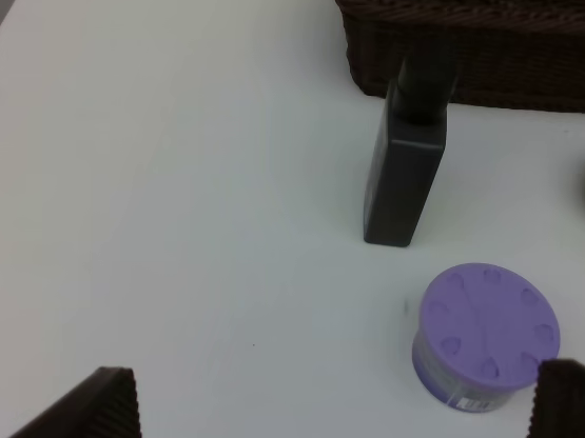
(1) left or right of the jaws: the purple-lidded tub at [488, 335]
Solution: right
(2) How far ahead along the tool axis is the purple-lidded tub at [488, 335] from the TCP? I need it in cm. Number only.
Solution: 19.3
